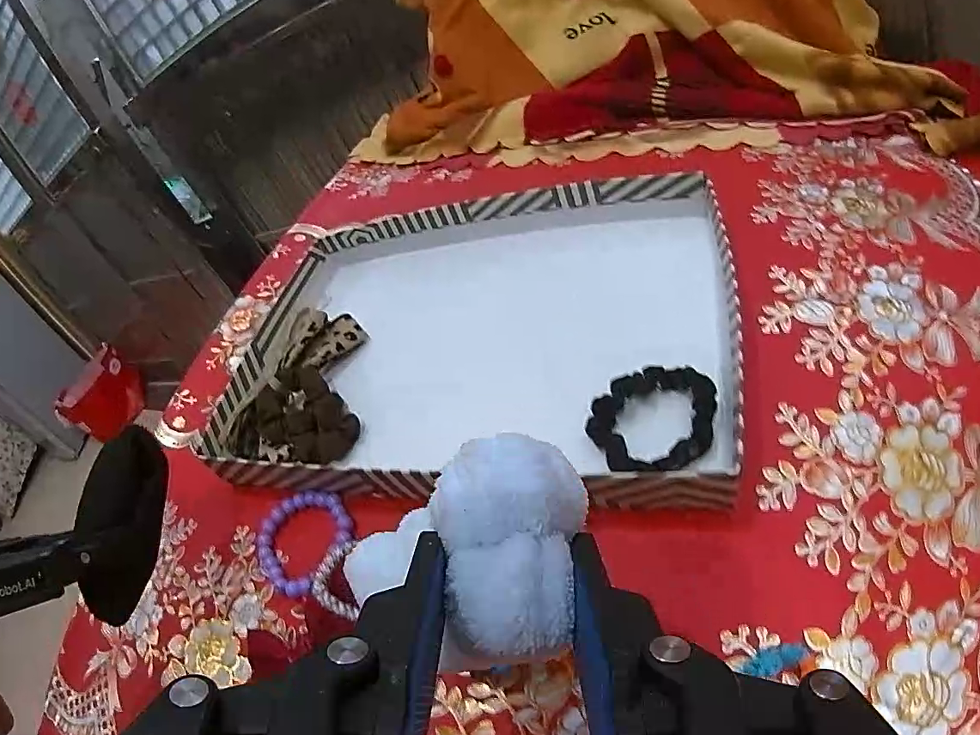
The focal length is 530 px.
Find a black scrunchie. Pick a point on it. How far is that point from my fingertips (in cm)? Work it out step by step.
Where the fingertips would meet: at (500, 560), depth ≈ 12.9 cm
Black scrunchie: at (650, 377), depth ≈ 26.0 cm
Ahead = object depth - fingertip depth = 26.0 - 12.9 = 13.1 cm
Right of the fingertips ≈ 7.7 cm
Down from the fingertips ≈ -5.5 cm
Distance = √(ahead² + right² + down²) = √(13.1² + 7.7² + (-5.5)²) = 16.2 cm
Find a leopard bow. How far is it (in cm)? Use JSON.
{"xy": [302, 424], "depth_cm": 31.3}
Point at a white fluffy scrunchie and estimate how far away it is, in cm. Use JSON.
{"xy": [508, 501], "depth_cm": 11.1}
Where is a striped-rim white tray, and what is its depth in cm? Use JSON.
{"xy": [727, 270], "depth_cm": 26.3}
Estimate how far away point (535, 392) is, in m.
0.296
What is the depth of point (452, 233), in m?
0.404
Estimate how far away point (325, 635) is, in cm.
22.8
